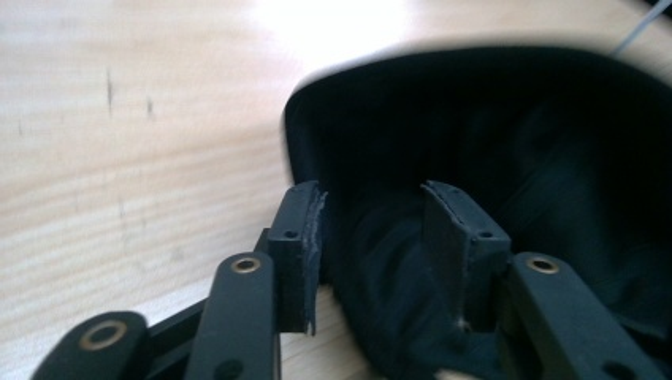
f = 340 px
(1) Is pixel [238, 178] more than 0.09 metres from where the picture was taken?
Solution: yes
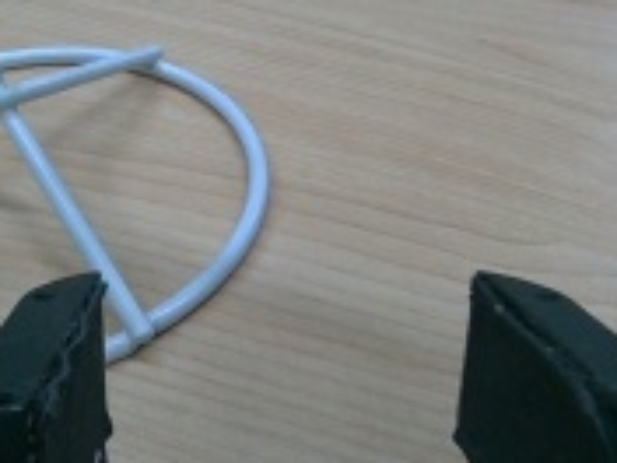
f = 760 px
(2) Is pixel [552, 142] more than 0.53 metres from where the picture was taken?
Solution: no
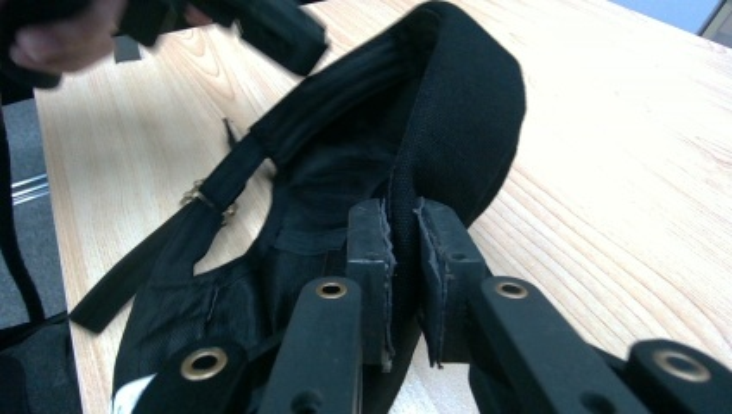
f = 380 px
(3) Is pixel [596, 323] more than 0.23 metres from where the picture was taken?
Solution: no
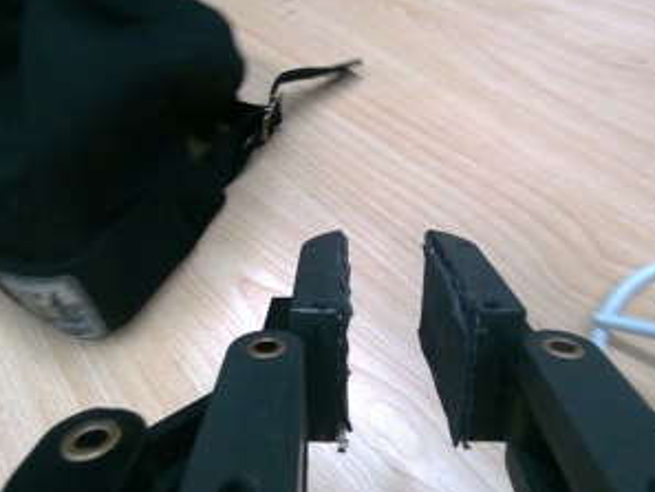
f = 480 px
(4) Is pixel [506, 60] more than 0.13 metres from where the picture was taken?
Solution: yes
